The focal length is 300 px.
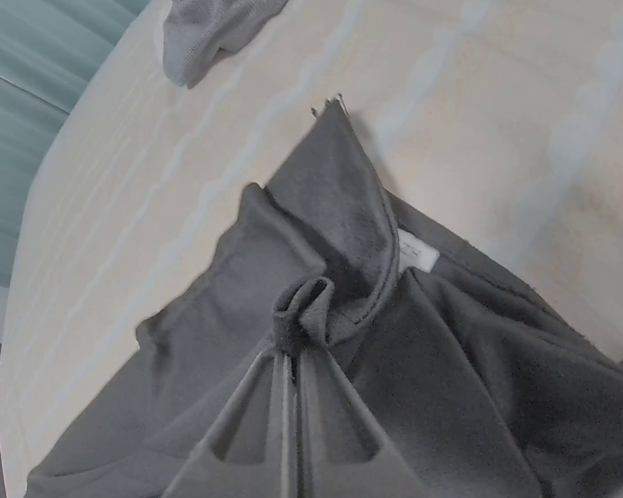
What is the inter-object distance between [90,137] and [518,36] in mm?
640

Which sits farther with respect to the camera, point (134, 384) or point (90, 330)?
point (90, 330)

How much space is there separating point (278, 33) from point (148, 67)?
1.012 ft

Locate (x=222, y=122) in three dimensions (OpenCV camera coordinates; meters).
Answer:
(-0.070, -0.099, 0.212)

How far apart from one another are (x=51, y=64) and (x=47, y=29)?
0.17m

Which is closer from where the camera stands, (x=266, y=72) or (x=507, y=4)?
(x=507, y=4)

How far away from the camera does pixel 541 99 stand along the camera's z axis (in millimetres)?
98

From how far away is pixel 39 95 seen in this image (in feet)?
3.09

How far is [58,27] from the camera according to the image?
772 mm

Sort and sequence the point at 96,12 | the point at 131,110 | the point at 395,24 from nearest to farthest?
1. the point at 395,24
2. the point at 131,110
3. the point at 96,12

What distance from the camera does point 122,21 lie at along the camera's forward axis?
0.91m

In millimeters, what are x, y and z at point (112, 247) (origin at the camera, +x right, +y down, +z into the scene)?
(-206, 4, 270)

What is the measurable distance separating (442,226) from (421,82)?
7.6 cm

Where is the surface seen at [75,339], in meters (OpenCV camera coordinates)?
(-0.263, 0.115, 0.275)

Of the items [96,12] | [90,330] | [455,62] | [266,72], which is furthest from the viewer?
[96,12]

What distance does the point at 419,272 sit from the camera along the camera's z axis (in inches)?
4.44

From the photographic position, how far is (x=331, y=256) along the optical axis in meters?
0.14

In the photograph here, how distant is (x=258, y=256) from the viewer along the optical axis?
160mm

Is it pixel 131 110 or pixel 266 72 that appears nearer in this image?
pixel 266 72

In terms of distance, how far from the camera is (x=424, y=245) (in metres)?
0.12

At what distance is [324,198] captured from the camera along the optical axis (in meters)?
0.14

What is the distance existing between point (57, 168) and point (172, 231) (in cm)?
68.1

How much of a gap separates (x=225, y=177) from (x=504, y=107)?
169mm
